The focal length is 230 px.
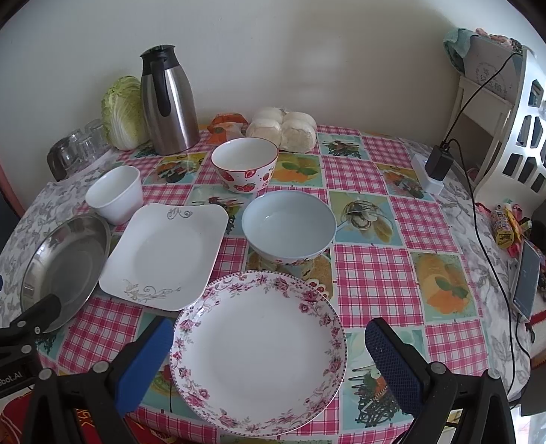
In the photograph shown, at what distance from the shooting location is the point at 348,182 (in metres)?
0.424

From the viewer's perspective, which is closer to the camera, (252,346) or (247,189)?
(252,346)

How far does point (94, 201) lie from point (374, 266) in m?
0.486

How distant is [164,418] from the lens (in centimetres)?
15.4

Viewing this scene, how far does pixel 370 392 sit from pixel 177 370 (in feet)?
0.682

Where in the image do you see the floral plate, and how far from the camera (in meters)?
(259, 350), 0.218 meters

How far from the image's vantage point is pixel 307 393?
0.593 feet

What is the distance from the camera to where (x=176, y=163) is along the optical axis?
0.478 m

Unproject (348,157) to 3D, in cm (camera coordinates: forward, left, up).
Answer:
(49.4, -17.0, 14.9)

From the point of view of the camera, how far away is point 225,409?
0.166m

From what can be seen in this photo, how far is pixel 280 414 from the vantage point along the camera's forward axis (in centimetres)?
16.4

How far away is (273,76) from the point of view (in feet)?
1.820

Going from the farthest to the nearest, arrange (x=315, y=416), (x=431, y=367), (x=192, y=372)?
(x=192, y=372) → (x=315, y=416) → (x=431, y=367)

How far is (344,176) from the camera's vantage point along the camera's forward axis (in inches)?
17.08

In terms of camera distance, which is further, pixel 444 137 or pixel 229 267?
pixel 444 137

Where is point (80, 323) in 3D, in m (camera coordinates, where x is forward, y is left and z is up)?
(0.222, 0.279, -0.135)

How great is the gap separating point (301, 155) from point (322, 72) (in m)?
0.290

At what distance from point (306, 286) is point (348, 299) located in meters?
0.065
